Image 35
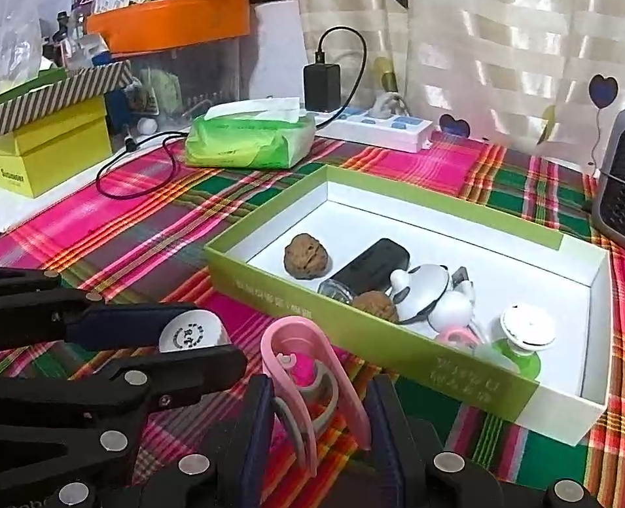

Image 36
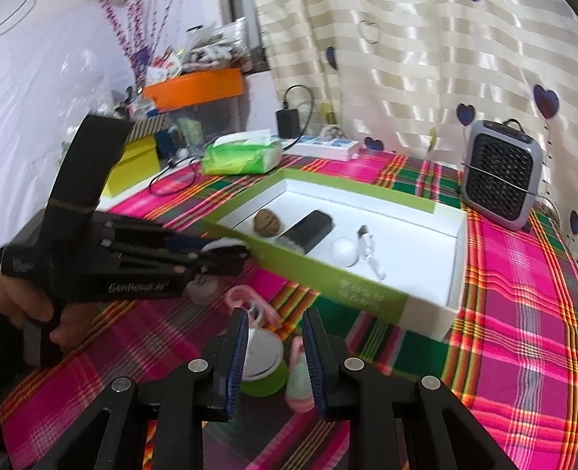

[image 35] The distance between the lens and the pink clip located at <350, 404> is 10.9 centimetres.
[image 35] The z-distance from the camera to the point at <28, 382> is 8.4 centimetres.
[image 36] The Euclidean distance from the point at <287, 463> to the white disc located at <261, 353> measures 6.8 centimetres.
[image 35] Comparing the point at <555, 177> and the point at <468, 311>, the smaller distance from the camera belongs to the point at <468, 311>.
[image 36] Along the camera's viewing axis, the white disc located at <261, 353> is 12.9 centimetres out.
